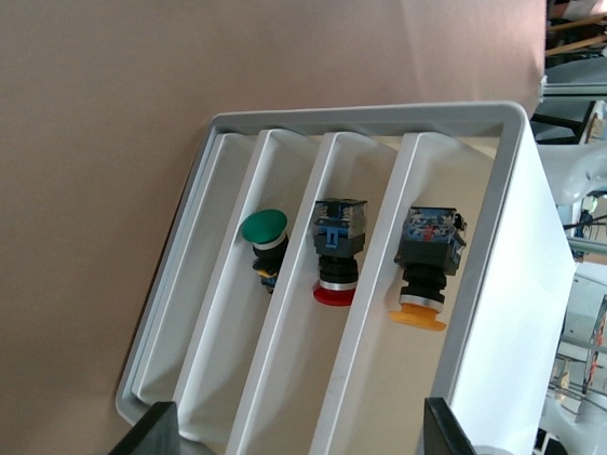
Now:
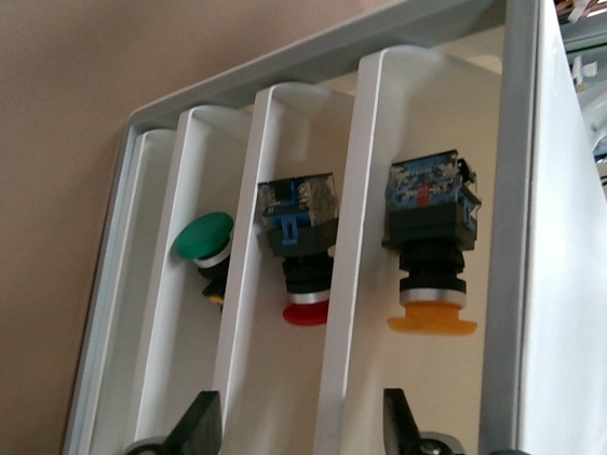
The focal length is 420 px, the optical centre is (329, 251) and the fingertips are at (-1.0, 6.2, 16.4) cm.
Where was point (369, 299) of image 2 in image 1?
[379, 296]
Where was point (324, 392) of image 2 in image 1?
[341, 352]
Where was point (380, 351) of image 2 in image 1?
[380, 331]
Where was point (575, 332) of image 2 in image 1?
[514, 342]
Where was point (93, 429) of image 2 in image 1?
[153, 352]
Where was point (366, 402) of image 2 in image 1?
[366, 362]
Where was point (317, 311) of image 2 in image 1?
[338, 297]
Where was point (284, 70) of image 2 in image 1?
[348, 124]
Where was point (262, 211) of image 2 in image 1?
[315, 220]
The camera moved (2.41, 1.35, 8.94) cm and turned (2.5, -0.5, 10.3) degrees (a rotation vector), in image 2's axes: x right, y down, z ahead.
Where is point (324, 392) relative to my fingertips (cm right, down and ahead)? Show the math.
In image 1: (341, 352)
Lens distortion: small
With the camera's turn undone = (341, 352) rotated by (-2.5, 0.5, -10.3) degrees = (365, 367)
Shift in x = 365 − 324 = 41 px
Pixels from centre = 365 − 329 = 36 px
Depth = (focal length × move right − pixels from centre × move ahead) / shift = (420 × 2.41 − 36 × 8.94) / 41 = (1012.2 − 321.84) / 41 = 690.36 / 41 = 16.8 cm
Right of the camera = (x − centre x) × depth / focal length = (324 − 329) × 16.8 / 420 = -0.2 cm
Down from the camera = (y − centre y) × depth / focal length = (392 − 251) × 16.8 / 420 = 5.6 cm
Offset = (right, down, depth) − fingertips = (-0.2, 5.6, 16.8) − (-1.0, 6.2, 16.4) = (0.8, -0.6, 0.4) cm
Between the fingers? yes
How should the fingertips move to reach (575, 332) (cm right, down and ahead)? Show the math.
In image 1: (514, 342)
Lens distortion: small
With the camera's turn undone = (514, 342) rotated by (-2.5, 0.5, -10.3) degrees = (535, 326)
Shift in x = 535 − 575 = -40 px
Pixels from centre = 535 − 329 = 206 px
Depth = (focal length × move right − pixels from centre × move ahead) / shift = (420 × 2.41 − 206 × 8.94) / (-40) = (1012.2 − 1841.64) / (-40) = -829.44 / (-40) = 20.7 cm
Right of the camera = (x − centre x) × depth / focal length = (575 − 329) × 20.7 / 420 = 12.1 cm
Down from the camera = (y − centre y) × depth / focal length = (332 − 251) × 20.7 / 420 = 4.0 cm
Offset = (right, down, depth) − fingertips = (12.1, 4.0, 20.7) − (-1.0, 6.2, 16.4) = (13.1, -2.2, 4.3) cm
Between the fingers? no
